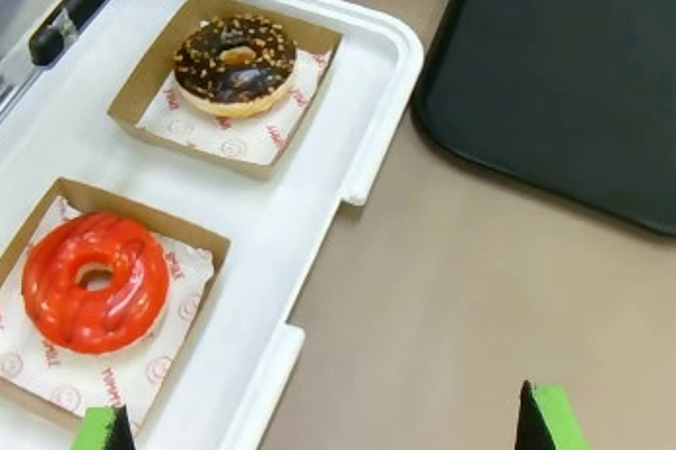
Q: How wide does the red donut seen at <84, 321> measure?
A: Around 9.0 centimetres, I'd say.
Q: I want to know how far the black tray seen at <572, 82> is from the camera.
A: Its depth is about 55.6 centimetres.
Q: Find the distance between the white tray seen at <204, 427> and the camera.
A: 39.6 centimetres or so.
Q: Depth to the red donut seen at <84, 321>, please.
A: Somewhere near 39.9 centimetres.
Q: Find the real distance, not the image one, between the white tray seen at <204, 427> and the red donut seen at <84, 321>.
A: The distance is about 9.4 centimetres.
